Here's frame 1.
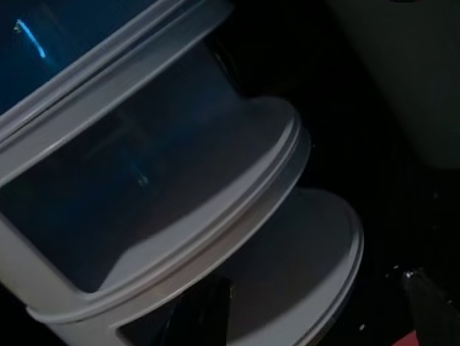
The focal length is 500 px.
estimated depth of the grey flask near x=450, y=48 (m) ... 0.328
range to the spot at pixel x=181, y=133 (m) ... 0.448
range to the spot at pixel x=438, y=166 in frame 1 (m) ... 0.389
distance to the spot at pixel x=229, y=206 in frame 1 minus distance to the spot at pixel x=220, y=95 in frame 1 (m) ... -0.164
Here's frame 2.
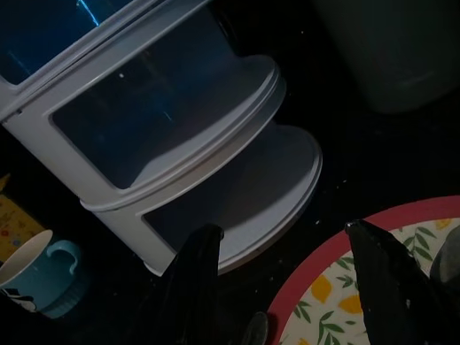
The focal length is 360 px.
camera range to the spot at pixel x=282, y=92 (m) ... 0.319
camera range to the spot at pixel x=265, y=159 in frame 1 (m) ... 0.303
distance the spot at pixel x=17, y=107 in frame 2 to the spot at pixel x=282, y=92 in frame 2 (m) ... 0.205
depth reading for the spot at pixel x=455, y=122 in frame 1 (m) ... 0.356
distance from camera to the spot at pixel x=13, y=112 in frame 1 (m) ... 0.243
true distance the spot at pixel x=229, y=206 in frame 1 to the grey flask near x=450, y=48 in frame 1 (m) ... 0.185
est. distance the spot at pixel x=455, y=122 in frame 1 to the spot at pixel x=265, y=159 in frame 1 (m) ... 0.155
